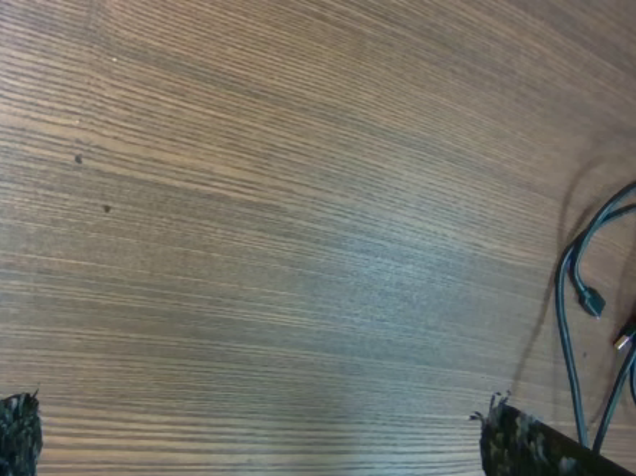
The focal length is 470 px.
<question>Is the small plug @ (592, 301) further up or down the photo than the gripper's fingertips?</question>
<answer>up</answer>
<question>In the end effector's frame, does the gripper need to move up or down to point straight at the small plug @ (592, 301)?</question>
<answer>down</answer>
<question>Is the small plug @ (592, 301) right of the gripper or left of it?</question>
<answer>right</answer>
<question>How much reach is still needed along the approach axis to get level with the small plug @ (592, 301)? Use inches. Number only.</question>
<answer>9</answer>
